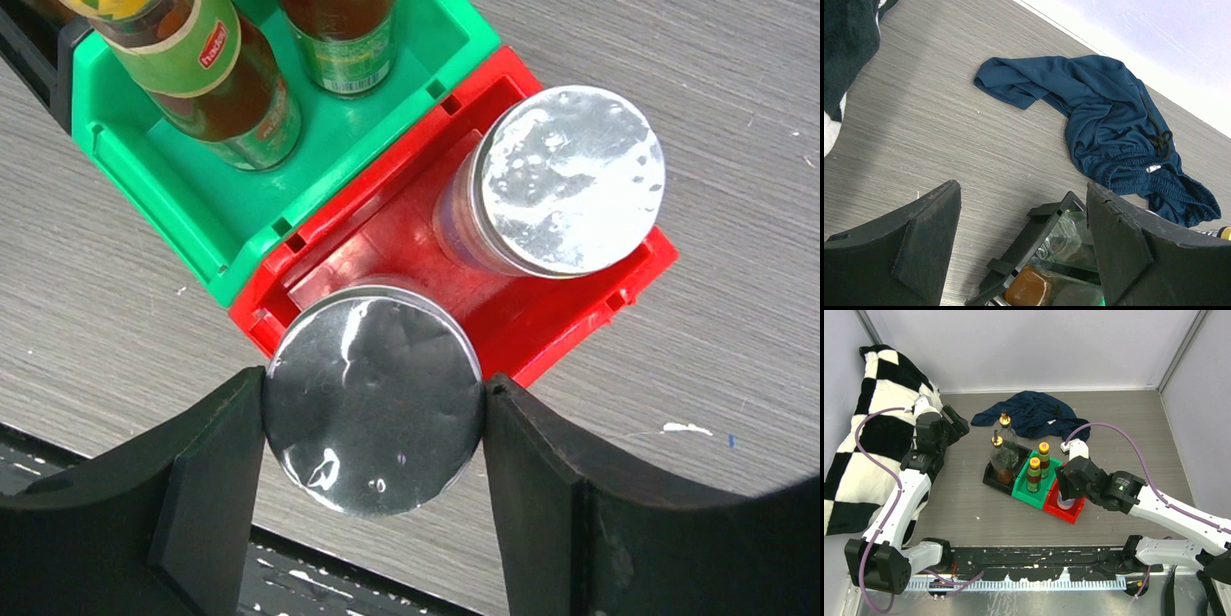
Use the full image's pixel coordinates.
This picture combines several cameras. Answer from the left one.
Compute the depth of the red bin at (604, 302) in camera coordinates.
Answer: That's 24.7 cm.
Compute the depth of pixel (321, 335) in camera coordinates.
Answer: That's 13.3 cm.
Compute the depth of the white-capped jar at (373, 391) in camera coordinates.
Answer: That's 13.5 cm.
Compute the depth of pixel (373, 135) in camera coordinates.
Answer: That's 23.9 cm.
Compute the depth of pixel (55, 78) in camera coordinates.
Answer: That's 26.3 cm.
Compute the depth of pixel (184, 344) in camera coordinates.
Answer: That's 31.9 cm.
